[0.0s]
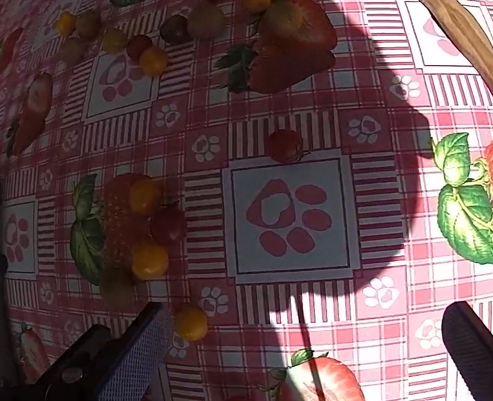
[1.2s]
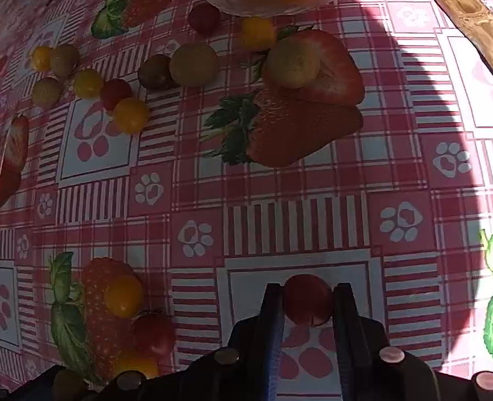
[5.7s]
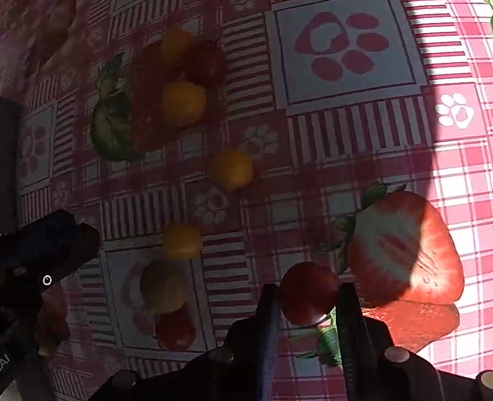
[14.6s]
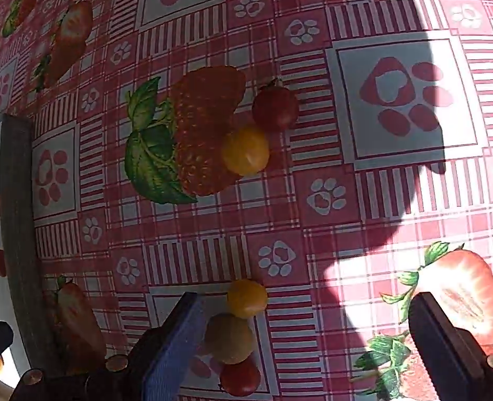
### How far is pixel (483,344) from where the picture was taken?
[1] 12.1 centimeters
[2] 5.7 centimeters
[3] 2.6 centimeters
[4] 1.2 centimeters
1

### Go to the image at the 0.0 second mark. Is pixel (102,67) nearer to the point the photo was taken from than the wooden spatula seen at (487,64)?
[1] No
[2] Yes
1

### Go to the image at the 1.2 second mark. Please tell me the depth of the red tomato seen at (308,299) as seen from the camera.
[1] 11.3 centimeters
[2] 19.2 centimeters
1

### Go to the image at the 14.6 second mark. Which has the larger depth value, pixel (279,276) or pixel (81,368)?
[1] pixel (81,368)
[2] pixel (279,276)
1

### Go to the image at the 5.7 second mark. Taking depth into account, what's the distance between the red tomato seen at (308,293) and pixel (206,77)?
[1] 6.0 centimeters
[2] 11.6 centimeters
2

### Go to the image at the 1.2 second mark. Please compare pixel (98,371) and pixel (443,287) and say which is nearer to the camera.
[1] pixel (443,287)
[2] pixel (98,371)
1

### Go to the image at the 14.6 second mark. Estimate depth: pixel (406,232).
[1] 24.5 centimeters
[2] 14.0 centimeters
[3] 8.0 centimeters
2

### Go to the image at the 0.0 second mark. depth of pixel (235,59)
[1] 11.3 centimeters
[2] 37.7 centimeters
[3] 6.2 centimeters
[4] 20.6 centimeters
4

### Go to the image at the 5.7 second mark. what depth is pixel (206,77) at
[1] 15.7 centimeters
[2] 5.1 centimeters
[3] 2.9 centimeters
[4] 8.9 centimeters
1

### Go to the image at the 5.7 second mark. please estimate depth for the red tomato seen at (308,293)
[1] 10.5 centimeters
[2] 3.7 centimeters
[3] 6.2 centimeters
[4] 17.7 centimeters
1

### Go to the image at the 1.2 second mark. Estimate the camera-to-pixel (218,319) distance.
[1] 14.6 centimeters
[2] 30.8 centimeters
1

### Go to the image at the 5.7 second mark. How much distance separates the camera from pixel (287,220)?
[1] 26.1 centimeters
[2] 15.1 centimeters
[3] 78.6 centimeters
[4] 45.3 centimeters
2

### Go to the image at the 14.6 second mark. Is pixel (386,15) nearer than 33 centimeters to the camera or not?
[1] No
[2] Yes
2

